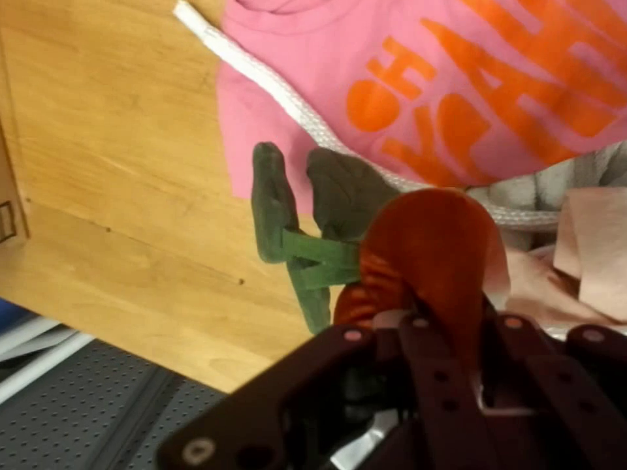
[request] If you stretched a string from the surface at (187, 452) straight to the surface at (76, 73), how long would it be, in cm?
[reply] 38.4 cm
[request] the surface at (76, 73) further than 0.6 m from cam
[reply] nope
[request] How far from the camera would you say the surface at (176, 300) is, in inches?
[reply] 18.6 in
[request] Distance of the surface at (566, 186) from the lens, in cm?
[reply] 27.9 cm
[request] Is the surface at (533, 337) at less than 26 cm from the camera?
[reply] yep
